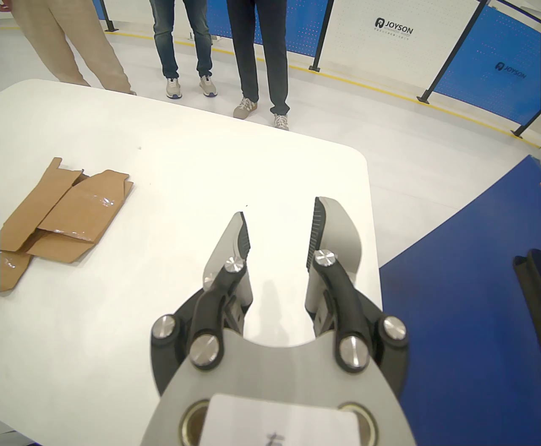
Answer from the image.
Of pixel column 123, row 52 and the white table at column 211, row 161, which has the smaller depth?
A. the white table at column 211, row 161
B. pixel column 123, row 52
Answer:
A
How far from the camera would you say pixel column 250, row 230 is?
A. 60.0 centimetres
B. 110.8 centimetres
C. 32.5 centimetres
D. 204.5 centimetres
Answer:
C
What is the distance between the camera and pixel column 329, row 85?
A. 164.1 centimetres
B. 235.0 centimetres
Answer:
B
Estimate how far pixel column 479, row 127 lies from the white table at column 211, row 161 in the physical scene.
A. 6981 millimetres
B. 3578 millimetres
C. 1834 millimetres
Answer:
B
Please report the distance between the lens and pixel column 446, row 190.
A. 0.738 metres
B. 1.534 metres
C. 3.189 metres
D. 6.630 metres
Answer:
B
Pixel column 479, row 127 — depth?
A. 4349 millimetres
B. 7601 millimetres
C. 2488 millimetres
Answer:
C
